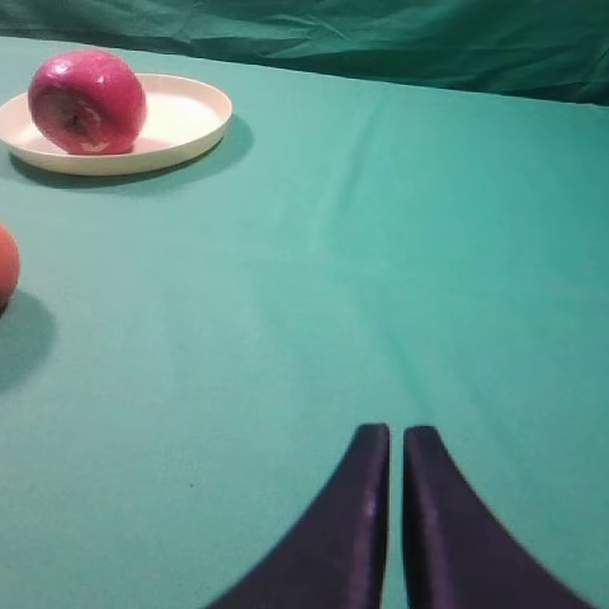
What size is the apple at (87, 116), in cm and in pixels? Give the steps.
Actual span ≈ 8.0 cm
Endpoints: (87, 50), (87, 154)
Apparent span = 154 - 50 = 104 px
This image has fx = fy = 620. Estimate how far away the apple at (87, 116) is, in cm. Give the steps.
Distance = focal length × actual span / apparent span = 620 × 8.0 / 104 = 47.7 cm
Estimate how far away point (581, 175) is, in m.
0.596
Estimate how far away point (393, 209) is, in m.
0.521
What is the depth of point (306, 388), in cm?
35.7
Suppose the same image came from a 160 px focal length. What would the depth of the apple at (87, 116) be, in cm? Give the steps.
Distance = focal length × actual span / apparent span = 160 × 8.0 / 104 = 12.3 cm
